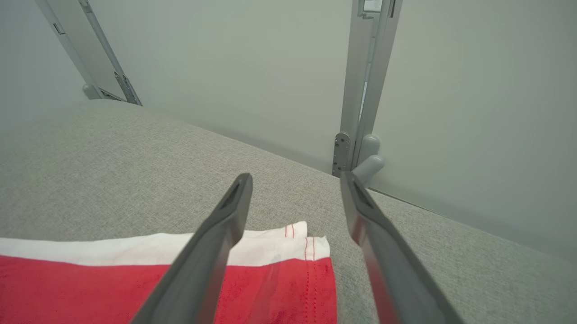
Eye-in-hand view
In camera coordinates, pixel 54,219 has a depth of 210 mm.
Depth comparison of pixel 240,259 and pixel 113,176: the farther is pixel 113,176.
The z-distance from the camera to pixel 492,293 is 164 mm.
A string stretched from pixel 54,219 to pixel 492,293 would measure 395 mm.
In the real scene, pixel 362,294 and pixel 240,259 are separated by 94 mm, point to point.
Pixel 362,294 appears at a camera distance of 162 mm.
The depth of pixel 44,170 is 270 mm.
